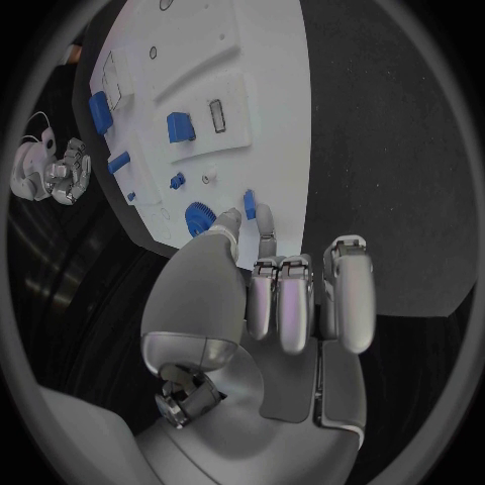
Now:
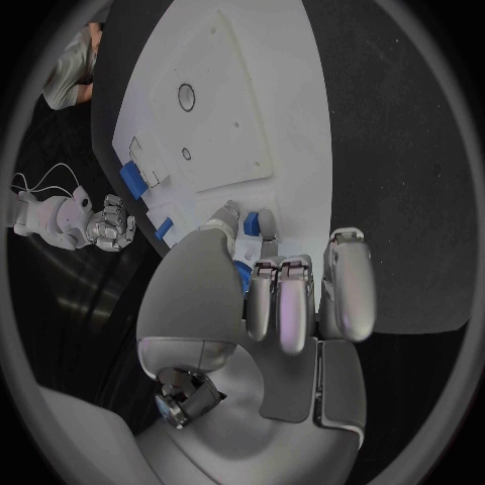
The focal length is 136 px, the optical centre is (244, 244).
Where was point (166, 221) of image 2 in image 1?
[122, 155]
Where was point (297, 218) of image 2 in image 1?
[268, 105]
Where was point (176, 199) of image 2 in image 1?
[136, 125]
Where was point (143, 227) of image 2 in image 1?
[107, 191]
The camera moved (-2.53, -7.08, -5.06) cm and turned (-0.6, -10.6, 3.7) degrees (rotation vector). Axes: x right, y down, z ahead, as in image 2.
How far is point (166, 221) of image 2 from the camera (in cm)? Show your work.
Same point in image 1: (122, 155)
Lens distortion: too large to triangulate
Depth by eye: about 23.1 cm
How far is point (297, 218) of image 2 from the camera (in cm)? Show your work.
Same point in image 1: (268, 105)
Lens distortion: too large to triangulate
Depth by eye: about 13.2 cm
